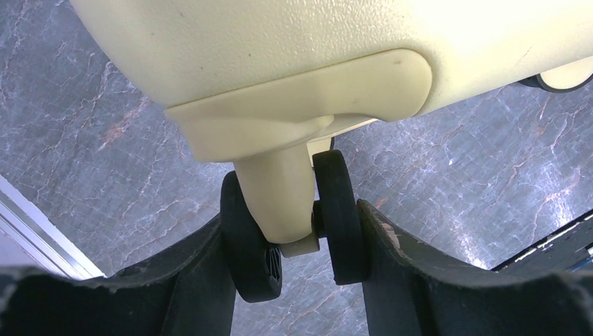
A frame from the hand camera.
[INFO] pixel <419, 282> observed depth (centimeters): 6.6
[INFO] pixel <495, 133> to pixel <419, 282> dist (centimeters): 33.1
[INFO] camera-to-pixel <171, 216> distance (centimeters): 31.8
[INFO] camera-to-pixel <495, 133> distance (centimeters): 33.2
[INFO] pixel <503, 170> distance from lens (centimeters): 34.6
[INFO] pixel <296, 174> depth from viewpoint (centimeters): 10.4
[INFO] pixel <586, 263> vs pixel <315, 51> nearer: pixel <315, 51>
